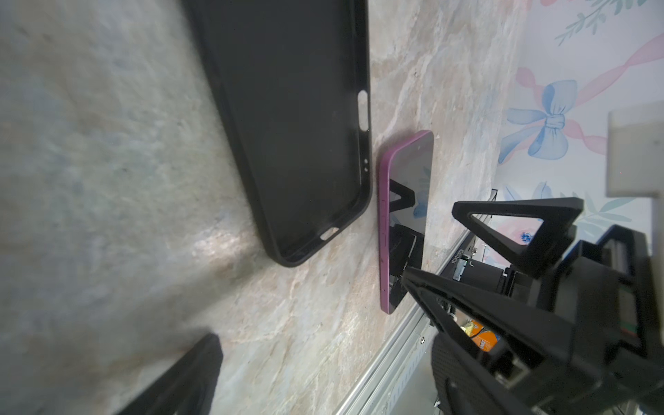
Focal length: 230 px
How far left/right must the TCP travel to sit in line with the black case at (284,54)?
=> left: 1.4 cm
How far away from the fingertips is the pink-cased phone?
=> 10.5 cm
From this vantage point, how far off is the black case at (284,54)?
=> 8.9 cm
How much up-down offset separates the black case at (284,54) from the TCP's approach line in the tool frame?
=> up: 9.9 cm
